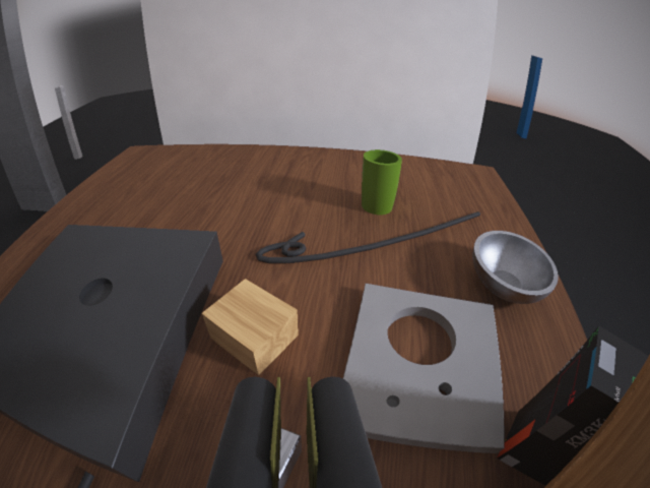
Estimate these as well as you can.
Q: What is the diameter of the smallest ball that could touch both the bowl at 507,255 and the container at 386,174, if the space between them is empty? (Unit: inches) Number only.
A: 4
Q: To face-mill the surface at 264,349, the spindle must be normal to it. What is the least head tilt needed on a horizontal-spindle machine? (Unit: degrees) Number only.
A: 1
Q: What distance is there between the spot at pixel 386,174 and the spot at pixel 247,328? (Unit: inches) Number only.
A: 9
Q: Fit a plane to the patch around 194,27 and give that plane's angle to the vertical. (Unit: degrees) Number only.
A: 0
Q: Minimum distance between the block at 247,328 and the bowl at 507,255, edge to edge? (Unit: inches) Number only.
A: 6
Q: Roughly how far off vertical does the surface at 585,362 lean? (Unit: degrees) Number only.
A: 0
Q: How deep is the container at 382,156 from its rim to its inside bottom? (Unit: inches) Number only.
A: 2
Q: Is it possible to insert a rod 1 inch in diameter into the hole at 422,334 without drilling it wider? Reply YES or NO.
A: YES
